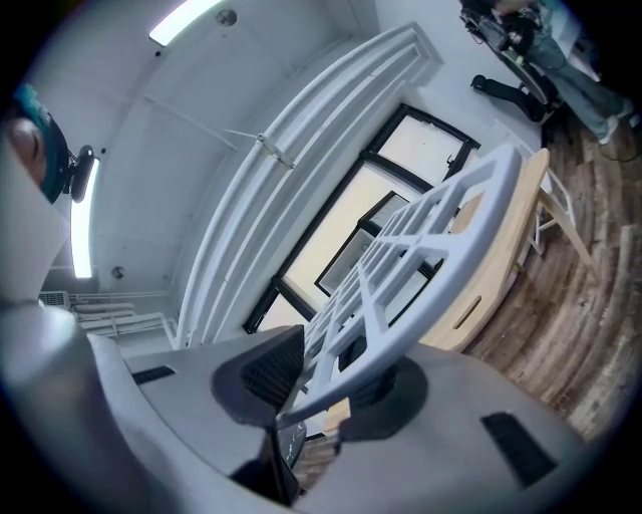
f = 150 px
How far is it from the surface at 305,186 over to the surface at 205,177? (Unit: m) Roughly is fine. ~1.39m
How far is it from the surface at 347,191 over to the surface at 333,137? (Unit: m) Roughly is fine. ~0.54m
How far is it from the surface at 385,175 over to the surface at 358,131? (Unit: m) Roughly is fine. ~0.49m
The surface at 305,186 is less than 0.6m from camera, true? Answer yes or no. no
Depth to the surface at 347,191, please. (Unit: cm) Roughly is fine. ~147cm
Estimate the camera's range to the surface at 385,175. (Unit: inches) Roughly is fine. ~52in
